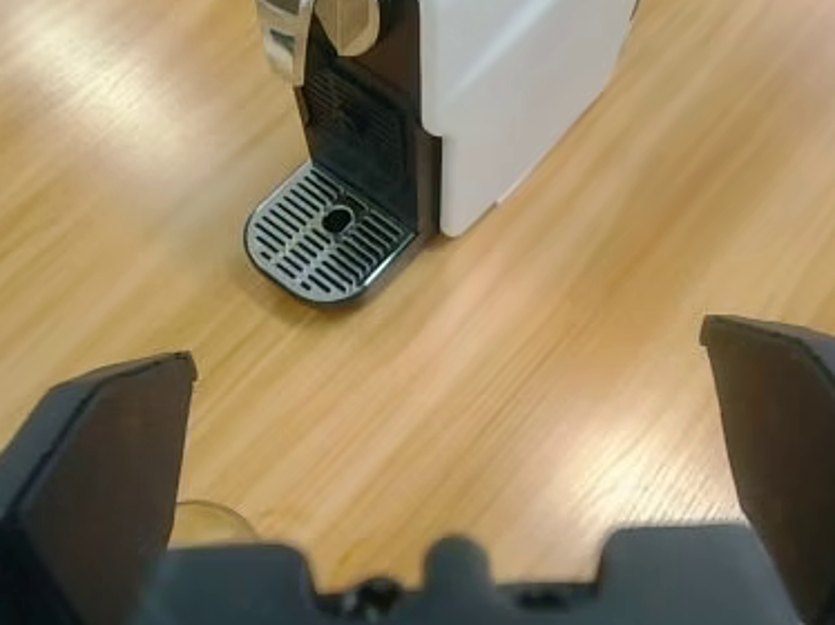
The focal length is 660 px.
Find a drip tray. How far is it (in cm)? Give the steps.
Location: (322, 242)
Edges: (264, 201), (380, 280)
Apparent size = √((380 - 264)² + (280 - 201)²) = 140 px
Real size ≈ 8.4 cm
Depth = focal length × real size / apparent size = 660 × 8.4 / 140 = 39.6 cm
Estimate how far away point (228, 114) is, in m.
0.439
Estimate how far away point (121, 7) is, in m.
0.467
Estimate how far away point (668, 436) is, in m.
0.374
